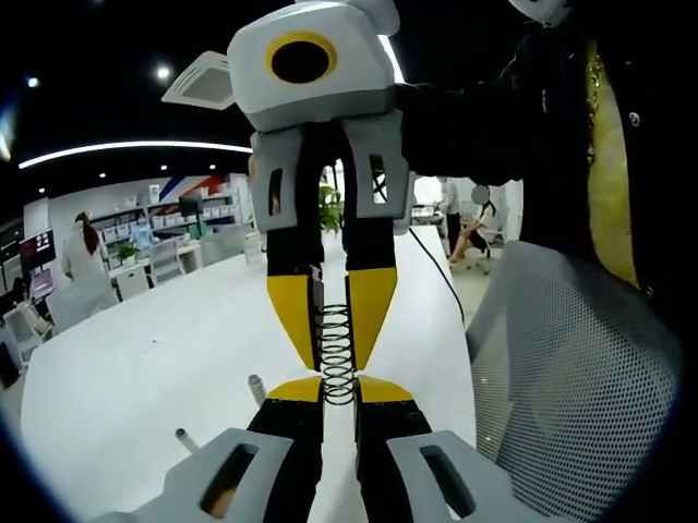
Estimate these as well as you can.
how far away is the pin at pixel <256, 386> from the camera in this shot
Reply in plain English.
20.1 cm or so.
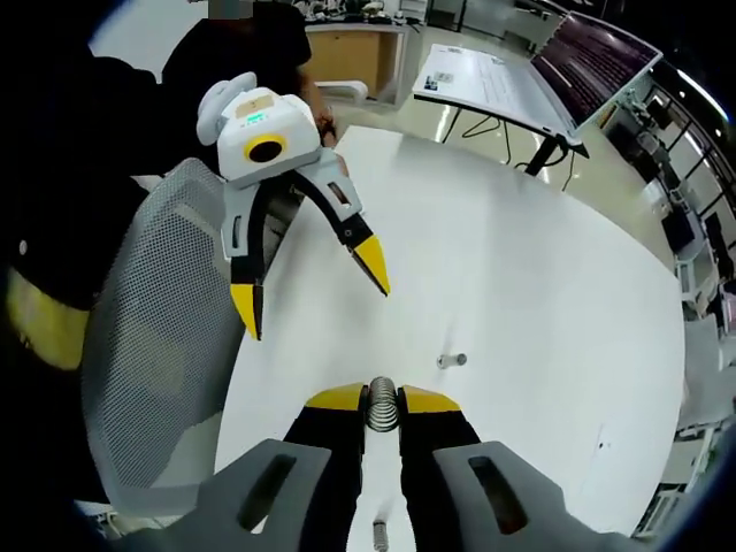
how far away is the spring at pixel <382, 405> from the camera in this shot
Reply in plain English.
10.4 cm or so.
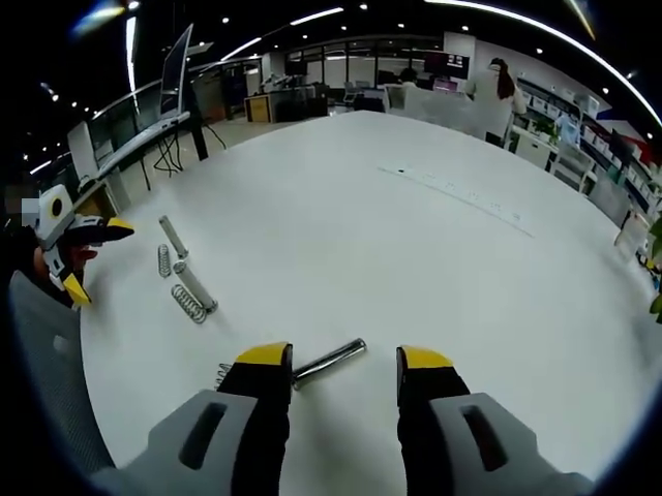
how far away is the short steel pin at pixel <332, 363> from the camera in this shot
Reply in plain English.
13.5 cm or so.
